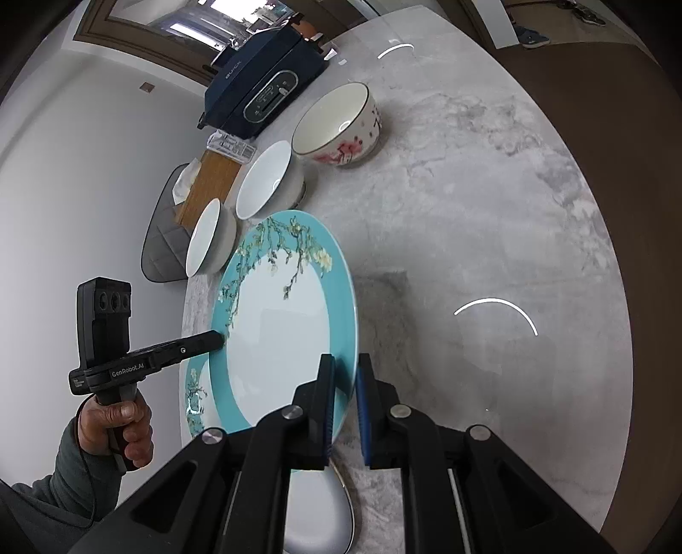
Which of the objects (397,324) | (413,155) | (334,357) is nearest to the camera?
(334,357)

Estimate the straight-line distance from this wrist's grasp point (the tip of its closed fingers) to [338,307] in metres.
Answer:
0.031

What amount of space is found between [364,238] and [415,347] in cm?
11.6

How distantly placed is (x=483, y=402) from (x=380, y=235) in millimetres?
168

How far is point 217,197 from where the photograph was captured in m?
0.541

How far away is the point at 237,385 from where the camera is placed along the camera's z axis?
20.1 centimetres

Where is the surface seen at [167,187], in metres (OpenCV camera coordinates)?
(-0.664, -0.411, 0.768)

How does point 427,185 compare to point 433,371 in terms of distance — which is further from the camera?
point 427,185

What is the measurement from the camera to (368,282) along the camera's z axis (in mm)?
236

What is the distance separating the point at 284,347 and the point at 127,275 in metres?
1.034

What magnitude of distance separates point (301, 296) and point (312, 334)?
0.026 meters

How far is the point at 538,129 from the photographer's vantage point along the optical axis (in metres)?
0.145

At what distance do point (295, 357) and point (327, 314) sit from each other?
0.131 ft

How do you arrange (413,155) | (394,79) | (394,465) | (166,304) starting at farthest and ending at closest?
(166,304) → (394,79) → (413,155) → (394,465)

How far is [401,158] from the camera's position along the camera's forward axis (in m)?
0.239

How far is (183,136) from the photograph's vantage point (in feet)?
3.451

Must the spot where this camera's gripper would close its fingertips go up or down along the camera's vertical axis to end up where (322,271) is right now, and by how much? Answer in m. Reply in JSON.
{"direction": "up", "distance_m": 0.050}

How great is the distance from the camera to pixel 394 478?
0.572 ft

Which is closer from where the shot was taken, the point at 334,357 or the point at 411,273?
the point at 334,357

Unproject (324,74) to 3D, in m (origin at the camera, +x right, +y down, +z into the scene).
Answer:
(-0.038, -0.478, 0.416)

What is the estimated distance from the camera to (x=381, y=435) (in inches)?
2.82

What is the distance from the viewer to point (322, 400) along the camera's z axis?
0.088 metres

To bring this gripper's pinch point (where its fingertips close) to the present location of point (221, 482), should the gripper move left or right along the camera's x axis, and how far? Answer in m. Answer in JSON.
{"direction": "left", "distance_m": 0.035}

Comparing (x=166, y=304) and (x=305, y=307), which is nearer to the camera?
(x=305, y=307)

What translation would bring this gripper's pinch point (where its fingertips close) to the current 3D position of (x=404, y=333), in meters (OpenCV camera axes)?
(0.049, -0.006, 0.073)

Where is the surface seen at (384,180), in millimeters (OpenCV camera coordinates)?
(44, -119, 248)
